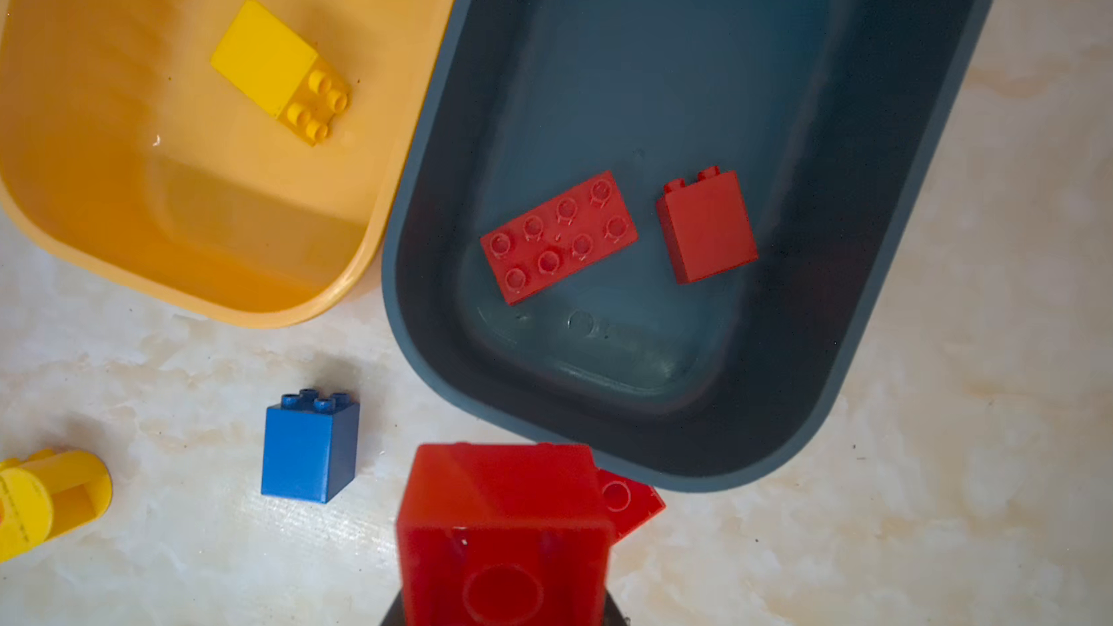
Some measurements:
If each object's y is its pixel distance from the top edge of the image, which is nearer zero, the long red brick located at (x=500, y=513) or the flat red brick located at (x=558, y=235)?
the flat red brick
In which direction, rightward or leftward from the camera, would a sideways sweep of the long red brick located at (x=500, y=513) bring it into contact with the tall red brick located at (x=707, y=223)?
rightward
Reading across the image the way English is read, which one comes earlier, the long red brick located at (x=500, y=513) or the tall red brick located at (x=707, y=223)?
the long red brick
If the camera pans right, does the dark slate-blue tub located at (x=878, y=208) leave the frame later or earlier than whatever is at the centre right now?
later
